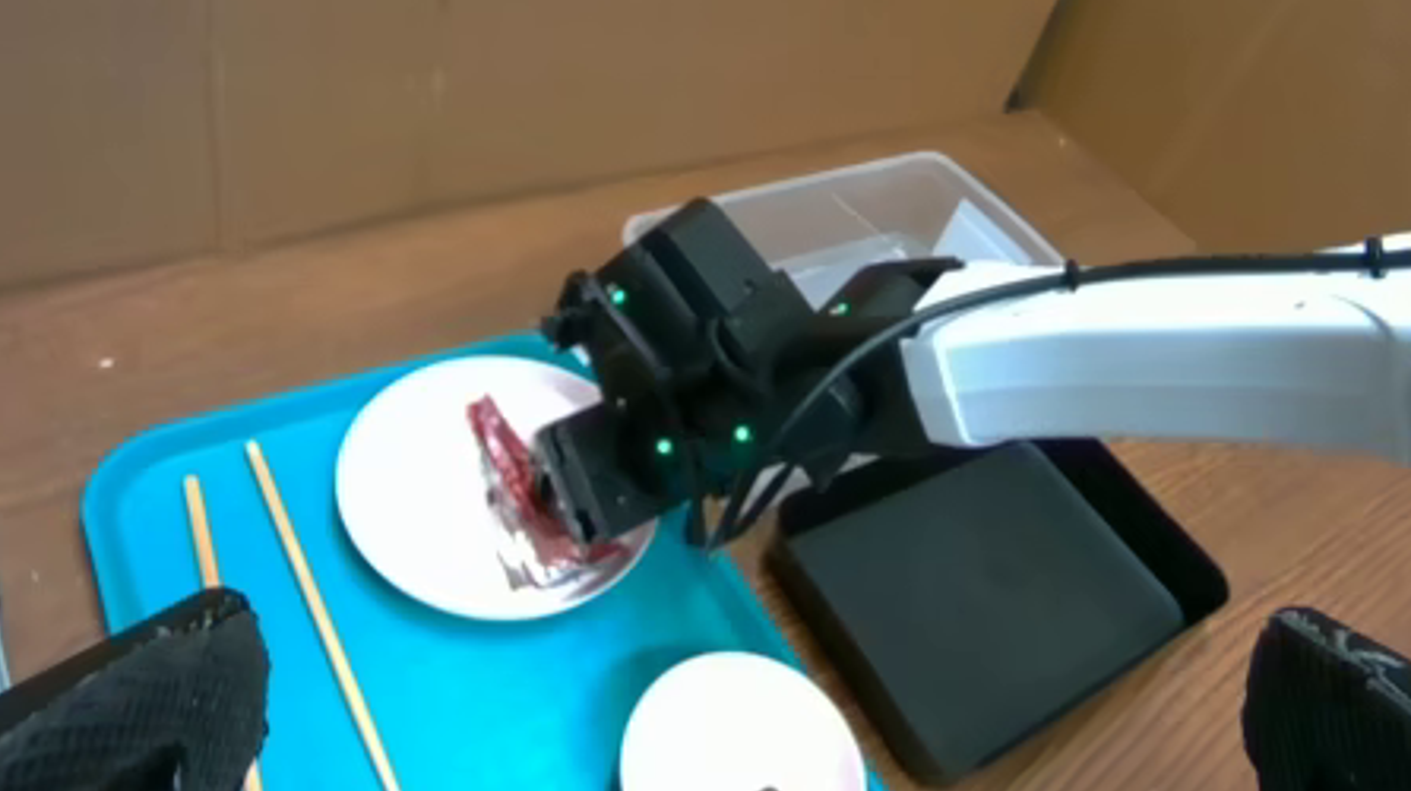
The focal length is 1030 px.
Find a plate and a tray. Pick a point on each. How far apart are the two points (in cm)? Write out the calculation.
Plate: pixel (738, 732), depth ~ 52.4 cm
Tray: pixel (498, 694), depth ~ 52.7 cm
Difference across the image ~ 12.5 cm
Depth difference = 52.7 - 52.4 = 0.3 cm
Straight-line distance = sqrt(difference across the image**2 + depth difference**2) = sqrt(12.5**2 + 0.3**2) = 12.5 cm
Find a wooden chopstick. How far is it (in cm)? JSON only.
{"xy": [267, 485], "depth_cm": 57.5}
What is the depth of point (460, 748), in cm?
50.3
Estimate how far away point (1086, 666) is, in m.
0.638
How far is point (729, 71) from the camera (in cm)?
86.6
